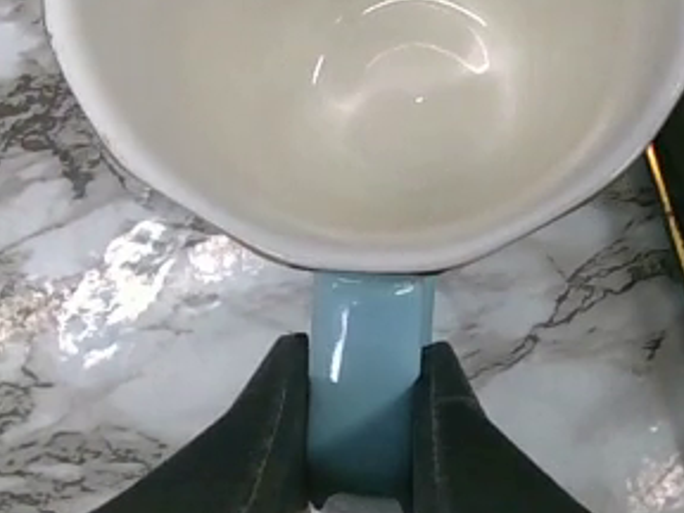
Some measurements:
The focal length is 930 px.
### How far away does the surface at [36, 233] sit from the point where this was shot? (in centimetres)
~22.6 centimetres

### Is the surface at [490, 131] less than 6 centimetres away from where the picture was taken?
Nope

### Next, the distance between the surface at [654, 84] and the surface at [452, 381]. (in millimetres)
~46 millimetres

